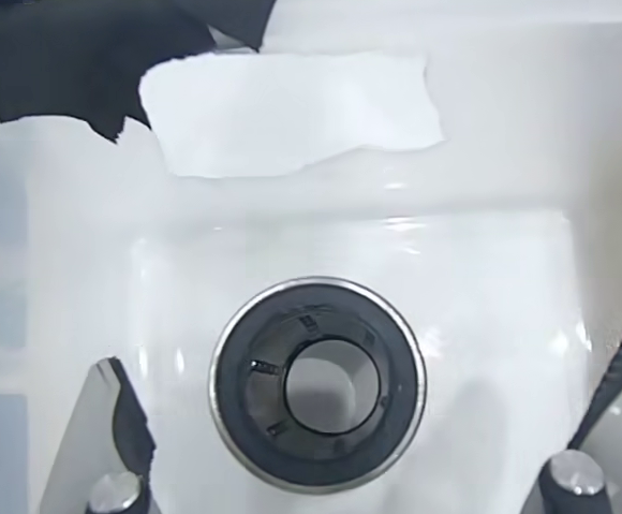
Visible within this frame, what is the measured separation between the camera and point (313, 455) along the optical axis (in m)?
0.116

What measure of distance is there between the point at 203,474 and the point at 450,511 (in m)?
0.092

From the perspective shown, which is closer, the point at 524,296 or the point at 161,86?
the point at 161,86

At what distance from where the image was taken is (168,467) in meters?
0.184

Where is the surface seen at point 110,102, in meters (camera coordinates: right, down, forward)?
(-0.046, -0.035, 0.129)

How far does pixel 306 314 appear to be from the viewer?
12.4cm

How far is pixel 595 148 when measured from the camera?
0.155 m

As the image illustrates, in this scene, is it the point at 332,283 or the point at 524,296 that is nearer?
the point at 332,283

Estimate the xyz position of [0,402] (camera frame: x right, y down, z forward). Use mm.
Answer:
(-78, 36, 131)

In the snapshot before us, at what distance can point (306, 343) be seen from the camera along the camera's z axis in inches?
5.20

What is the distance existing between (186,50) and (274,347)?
6.7cm

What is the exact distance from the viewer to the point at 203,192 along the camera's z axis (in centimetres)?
18.6

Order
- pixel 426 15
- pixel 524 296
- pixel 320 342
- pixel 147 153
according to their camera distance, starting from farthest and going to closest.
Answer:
pixel 524 296, pixel 147 153, pixel 320 342, pixel 426 15

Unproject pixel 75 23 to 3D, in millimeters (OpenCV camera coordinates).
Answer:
(-47, -46, 114)

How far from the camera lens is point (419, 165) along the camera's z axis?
167 millimetres

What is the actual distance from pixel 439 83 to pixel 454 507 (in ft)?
0.459

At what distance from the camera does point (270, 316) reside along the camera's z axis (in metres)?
0.125

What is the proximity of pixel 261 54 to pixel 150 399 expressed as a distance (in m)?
0.132

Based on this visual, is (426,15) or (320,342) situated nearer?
(426,15)

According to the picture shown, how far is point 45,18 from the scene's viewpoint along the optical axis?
4.50 inches

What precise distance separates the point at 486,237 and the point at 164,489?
15.2 cm

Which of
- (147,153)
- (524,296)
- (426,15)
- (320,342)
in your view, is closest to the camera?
(426,15)
